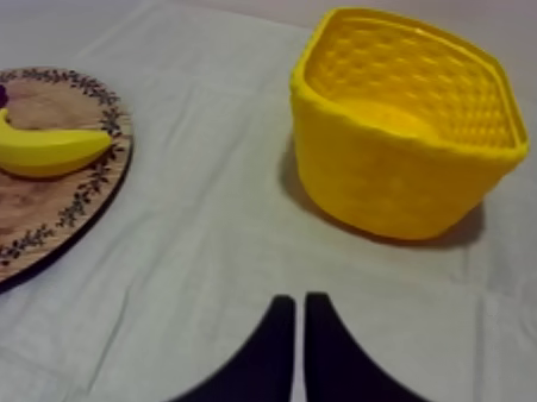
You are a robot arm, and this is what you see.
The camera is 26.3 centimeters above the table.
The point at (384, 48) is 7.1 centimeters above the table.
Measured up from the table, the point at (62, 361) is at 0.0 centimeters.
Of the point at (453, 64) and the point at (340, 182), the point at (453, 64) is higher.
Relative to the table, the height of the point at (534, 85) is 2.5 centimeters.
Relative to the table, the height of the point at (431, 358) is 0.0 centimeters.
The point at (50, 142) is 3.7 centimeters above the table.
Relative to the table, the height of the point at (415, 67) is 6.0 centimeters.
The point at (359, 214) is 2.2 centimeters above the table.
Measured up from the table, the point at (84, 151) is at 2.7 centimeters.
